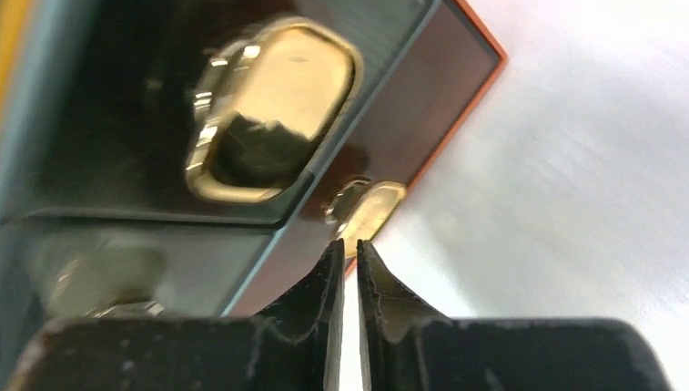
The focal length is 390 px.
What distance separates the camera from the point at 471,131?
172 millimetres

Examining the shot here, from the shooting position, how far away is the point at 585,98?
145mm

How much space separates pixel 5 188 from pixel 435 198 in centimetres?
15.0

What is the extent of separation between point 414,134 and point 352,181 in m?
0.031

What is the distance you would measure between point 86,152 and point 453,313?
0.486 feet

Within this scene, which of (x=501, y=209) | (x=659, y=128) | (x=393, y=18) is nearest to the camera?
(x=393, y=18)

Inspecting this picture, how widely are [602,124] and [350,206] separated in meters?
0.097

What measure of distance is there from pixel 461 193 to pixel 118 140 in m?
0.136

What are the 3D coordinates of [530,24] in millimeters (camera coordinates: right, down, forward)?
(77, -70, 160)

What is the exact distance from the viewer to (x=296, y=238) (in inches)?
5.49

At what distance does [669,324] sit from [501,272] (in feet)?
0.182

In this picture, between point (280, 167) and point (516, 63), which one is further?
point (516, 63)

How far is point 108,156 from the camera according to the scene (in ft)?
0.246

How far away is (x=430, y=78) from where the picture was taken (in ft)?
0.425

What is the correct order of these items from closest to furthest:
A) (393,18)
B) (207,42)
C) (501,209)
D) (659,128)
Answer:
(207,42), (393,18), (659,128), (501,209)

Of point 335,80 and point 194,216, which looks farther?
point 194,216

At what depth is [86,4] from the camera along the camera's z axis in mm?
58

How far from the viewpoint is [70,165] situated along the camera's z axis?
7.2cm

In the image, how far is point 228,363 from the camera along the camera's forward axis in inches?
1.24

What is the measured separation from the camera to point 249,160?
76 mm

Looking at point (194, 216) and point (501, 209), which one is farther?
point (501, 209)

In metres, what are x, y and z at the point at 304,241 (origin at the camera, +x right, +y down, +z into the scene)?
(-0.015, 0.017, 0.145)

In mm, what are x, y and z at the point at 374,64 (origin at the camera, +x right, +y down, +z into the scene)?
(7, -32, 97)
